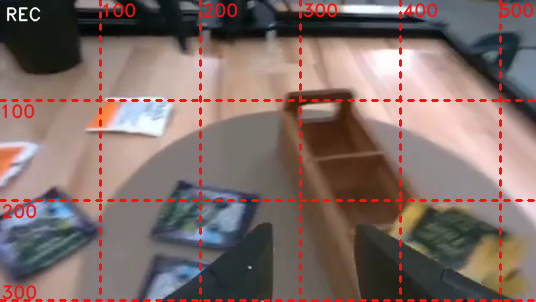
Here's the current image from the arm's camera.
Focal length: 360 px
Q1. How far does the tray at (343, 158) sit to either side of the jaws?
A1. right: 3.5 cm

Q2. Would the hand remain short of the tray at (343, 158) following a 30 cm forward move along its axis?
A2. no

